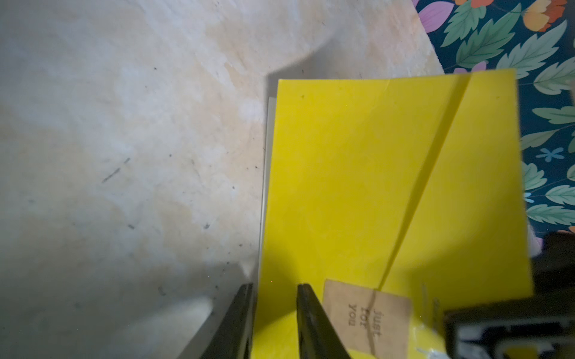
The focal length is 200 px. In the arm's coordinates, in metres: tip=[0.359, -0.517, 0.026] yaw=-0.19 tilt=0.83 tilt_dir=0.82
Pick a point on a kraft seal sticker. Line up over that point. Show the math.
Kraft seal sticker: at (367, 317)
Where the gripper would land: (279, 293)
Offset right in the image ≈ 0.027 m
Offset up in the image ≈ -0.006 m
Image right, in the arm's axes = (cos(yaw), sin(yaw)) = (cos(-0.19), sin(-0.19)) = (0.982, -0.189)
Image up, in the arm's axes = (-sin(yaw), cos(yaw)) = (0.189, 0.982)
Move = offset right * image right + offset up * image up = 0.027 * (0.982, -0.189) + (-0.006) * (0.189, 0.982) = (0.025, -0.011) m
Goal = tip + move = (0.359, -0.517) + (0.025, -0.011) = (0.384, -0.528) m
Length of the move = sqrt(0.025^2 + (-0.011)^2) = 0.027 m
Lined up before the move (within 0.02 m)? 0.027 >= 0.02, so no
